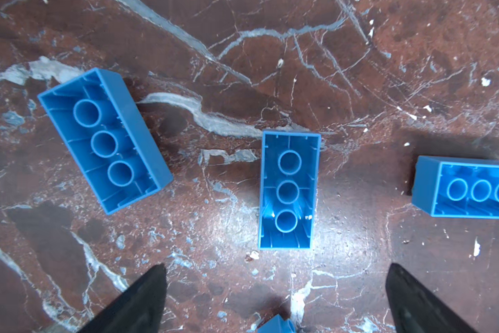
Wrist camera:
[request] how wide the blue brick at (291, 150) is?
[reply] 3.2cm
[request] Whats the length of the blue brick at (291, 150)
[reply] 6.3cm
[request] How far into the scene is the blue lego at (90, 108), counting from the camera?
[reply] 11.8cm
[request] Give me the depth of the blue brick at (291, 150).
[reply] 12.5cm
